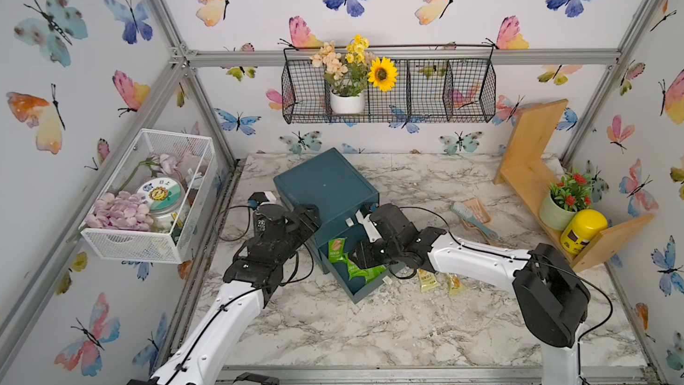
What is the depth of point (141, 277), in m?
0.830
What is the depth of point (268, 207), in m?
0.649
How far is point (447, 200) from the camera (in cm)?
112.3
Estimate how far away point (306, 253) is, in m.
0.999
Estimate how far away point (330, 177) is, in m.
0.884
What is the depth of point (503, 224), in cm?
106.8
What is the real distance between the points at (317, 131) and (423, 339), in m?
0.735
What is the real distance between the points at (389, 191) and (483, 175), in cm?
32.9
